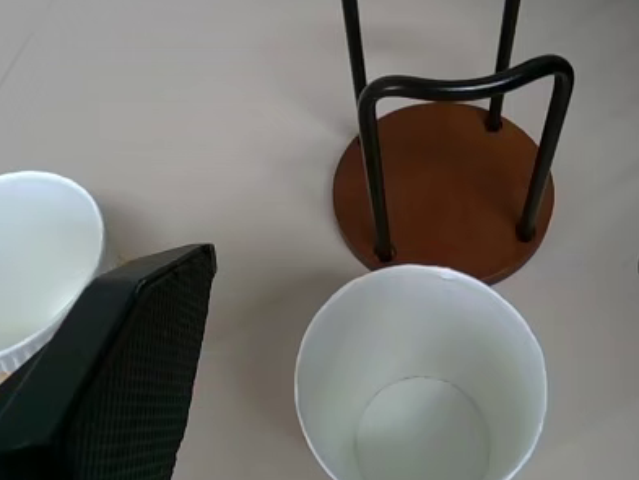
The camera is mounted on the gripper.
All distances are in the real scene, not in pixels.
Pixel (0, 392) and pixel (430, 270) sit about 0.152 m from each other.
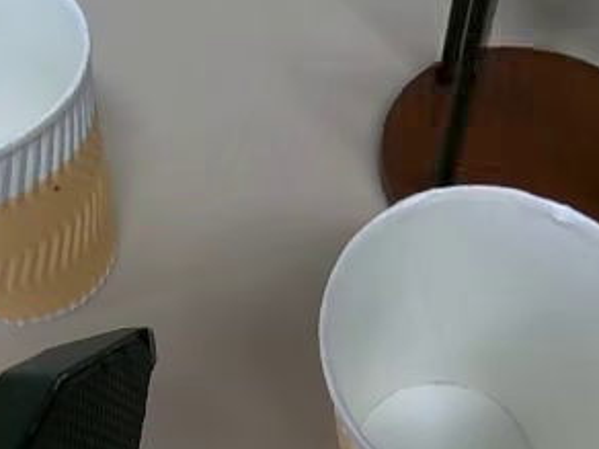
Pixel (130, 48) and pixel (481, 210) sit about 0.193 m from each other.
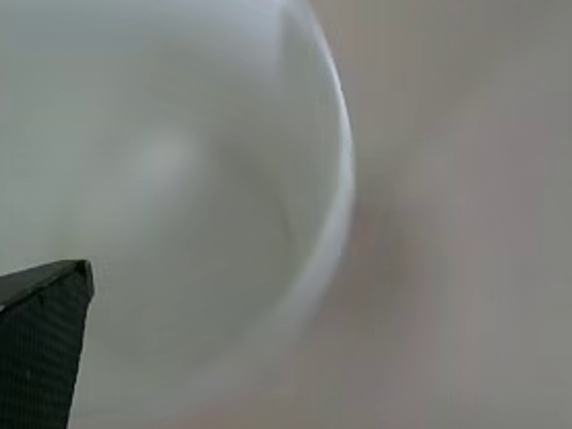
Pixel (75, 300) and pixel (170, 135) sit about 0.094 m from each other.
